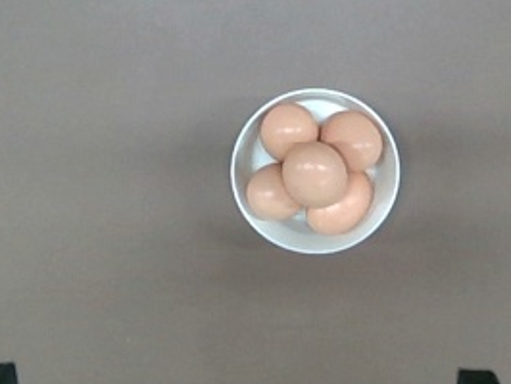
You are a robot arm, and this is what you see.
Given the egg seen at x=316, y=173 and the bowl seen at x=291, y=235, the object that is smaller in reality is the egg.
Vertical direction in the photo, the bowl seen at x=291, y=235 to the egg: up.
